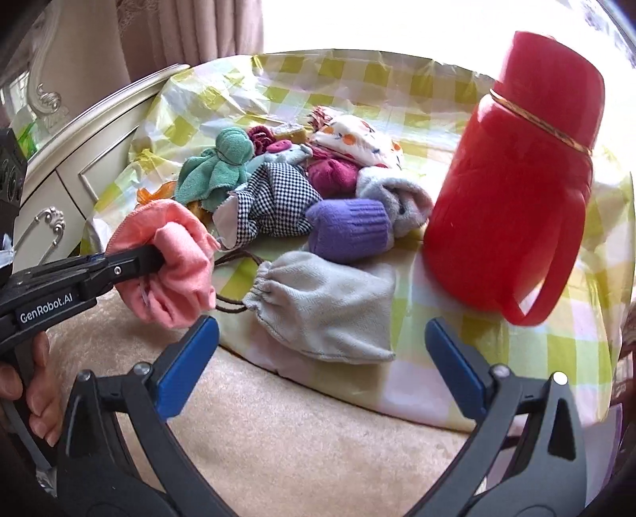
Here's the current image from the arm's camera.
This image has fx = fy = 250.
[request] Estimate how far from the lens pixel (163,161) is. A rough figure will do.
[reply] ~14 in
[request] Let me know the depth of pixel (474,303). A rough figure will do.
[reply] ~7 in
[request] Is pixel (417,234) set back farther from the camera than pixel (457,208)?
[reply] yes
[request] From the camera, how far is pixel (466,254)? A rough figure will do.
[reply] ~7 in
